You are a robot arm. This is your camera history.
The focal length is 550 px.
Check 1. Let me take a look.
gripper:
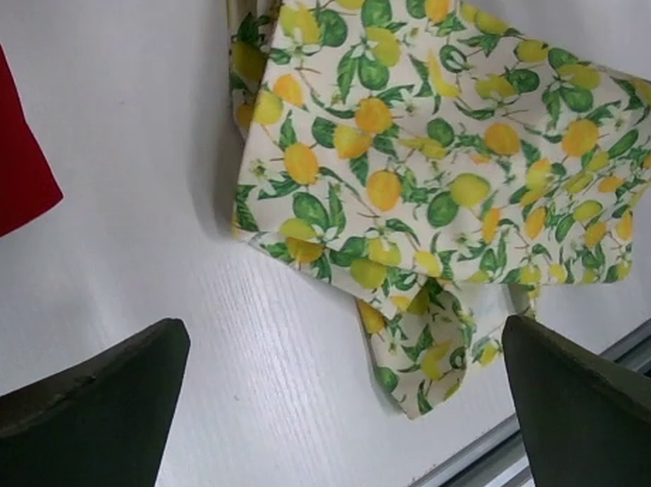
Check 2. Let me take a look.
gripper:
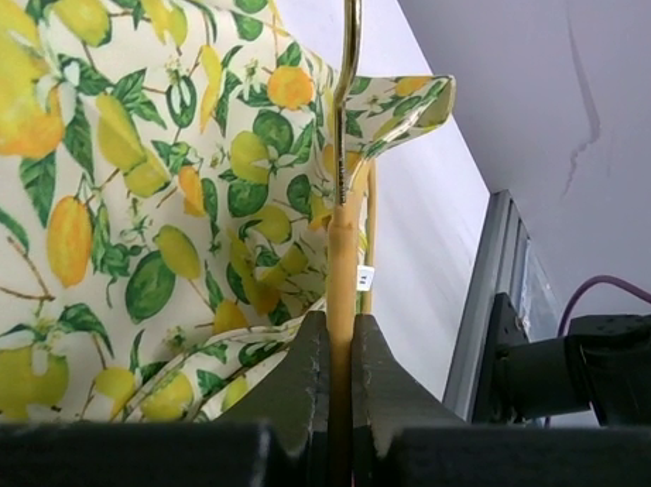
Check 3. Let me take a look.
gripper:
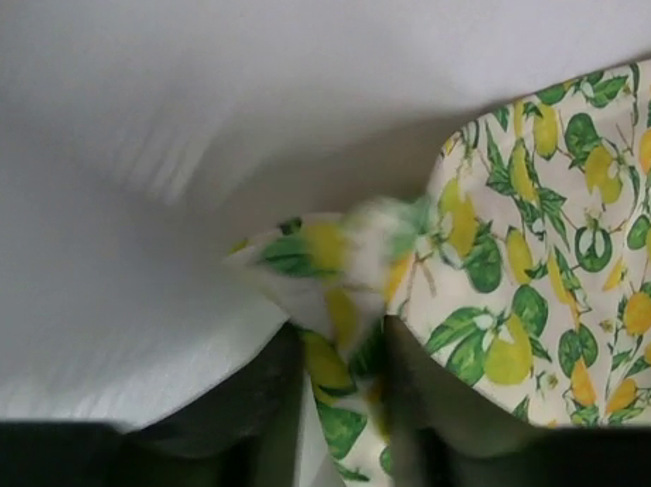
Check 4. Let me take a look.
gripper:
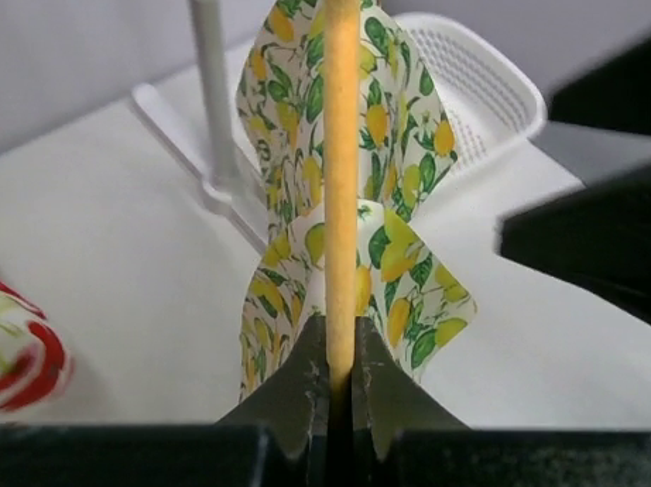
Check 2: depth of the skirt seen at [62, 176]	14.8 cm.
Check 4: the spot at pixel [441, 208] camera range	66.3 cm.
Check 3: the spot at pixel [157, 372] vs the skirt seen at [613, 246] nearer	The spot at pixel [157, 372].
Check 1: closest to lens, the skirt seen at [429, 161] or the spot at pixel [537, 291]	The skirt seen at [429, 161].
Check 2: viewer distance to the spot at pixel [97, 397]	16.4 cm.
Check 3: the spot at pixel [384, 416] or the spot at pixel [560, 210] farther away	The spot at pixel [560, 210].
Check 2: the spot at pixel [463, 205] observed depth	55.7 cm.
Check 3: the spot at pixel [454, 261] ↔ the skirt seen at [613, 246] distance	10.5 cm.
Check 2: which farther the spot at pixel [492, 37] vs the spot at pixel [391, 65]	The spot at pixel [492, 37].
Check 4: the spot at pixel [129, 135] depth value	68.7 cm.
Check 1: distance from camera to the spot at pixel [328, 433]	32.2 cm.
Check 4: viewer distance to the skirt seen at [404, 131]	27.9 cm.
